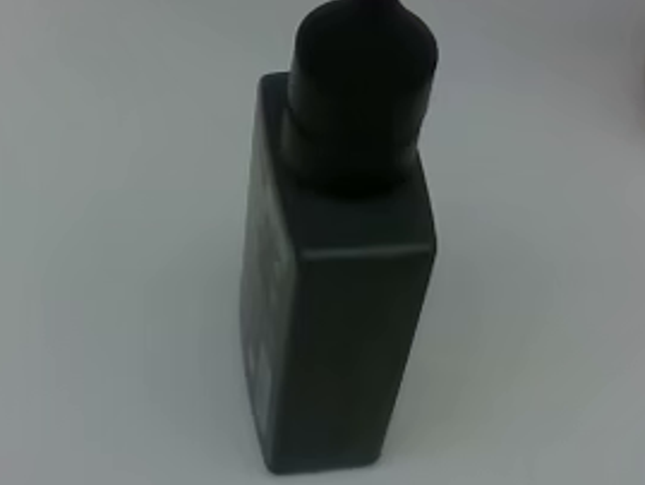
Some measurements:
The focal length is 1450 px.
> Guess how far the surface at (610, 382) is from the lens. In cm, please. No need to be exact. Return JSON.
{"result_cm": 44}
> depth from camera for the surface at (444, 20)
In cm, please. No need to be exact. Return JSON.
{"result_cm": 54}
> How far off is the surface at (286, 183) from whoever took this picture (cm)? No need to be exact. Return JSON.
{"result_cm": 34}
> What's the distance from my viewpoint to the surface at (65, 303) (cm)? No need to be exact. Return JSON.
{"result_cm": 44}
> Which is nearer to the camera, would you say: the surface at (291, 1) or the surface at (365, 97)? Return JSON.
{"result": "surface at (365, 97)"}
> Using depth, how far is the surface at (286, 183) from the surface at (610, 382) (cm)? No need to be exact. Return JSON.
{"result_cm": 15}
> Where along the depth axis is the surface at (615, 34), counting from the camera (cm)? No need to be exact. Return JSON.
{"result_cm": 54}
